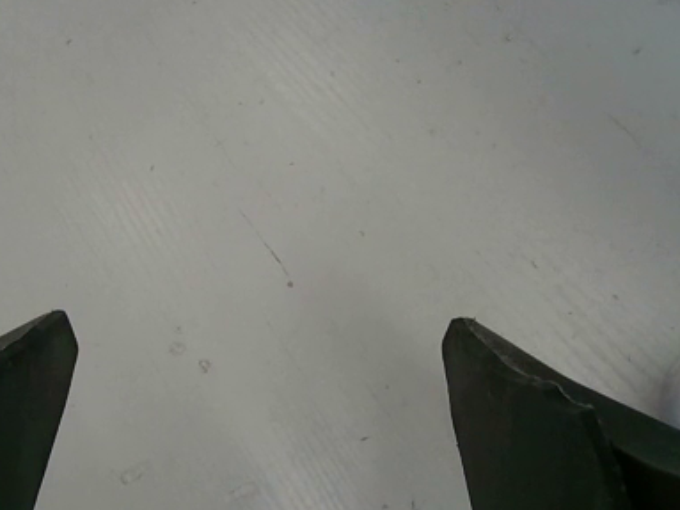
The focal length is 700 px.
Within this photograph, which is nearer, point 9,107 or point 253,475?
point 253,475

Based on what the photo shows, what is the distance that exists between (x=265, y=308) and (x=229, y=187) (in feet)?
0.189

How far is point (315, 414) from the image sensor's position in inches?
10.38

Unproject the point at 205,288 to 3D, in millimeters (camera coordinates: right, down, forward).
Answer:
(-57, 14, 290)

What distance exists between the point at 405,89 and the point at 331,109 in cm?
3.2

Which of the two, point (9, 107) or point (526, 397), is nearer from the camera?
point (526, 397)

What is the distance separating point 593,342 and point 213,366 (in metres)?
0.143

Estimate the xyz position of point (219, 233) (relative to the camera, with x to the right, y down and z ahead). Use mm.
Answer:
(-52, -9, 296)

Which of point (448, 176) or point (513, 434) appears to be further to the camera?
point (448, 176)

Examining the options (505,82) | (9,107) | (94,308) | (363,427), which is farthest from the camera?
(9,107)

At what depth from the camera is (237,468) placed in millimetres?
266

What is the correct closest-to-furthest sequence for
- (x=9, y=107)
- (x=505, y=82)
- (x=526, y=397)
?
(x=526, y=397) < (x=505, y=82) < (x=9, y=107)

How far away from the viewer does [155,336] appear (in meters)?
0.290

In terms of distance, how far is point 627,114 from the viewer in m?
0.264

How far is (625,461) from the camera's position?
0.079 m

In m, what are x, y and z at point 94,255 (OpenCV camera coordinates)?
(-0.112, 0.000, 0.310)

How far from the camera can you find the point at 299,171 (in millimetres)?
294

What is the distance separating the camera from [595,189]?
0.852ft

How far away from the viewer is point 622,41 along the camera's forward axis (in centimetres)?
27.2

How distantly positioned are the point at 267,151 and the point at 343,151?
0.034m

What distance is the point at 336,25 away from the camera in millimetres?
309

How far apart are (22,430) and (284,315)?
0.535 ft

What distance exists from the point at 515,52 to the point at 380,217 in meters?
0.085
